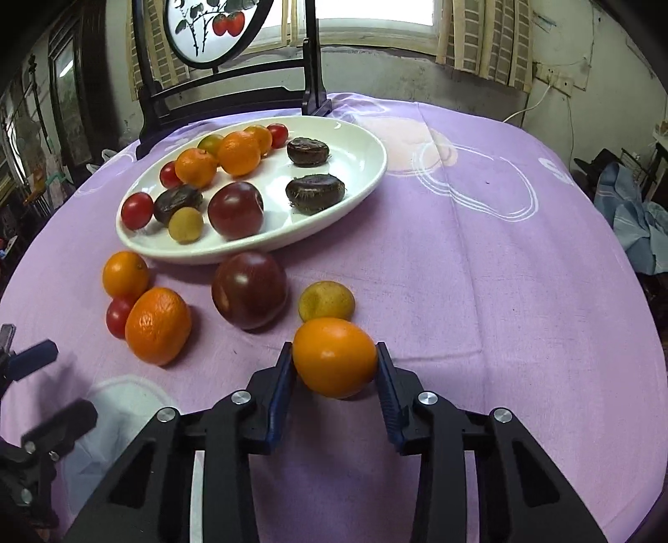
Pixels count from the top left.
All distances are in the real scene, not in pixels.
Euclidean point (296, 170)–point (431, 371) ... 21.0cm
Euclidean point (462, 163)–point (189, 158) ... 28.4cm
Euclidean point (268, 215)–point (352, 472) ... 17.8cm
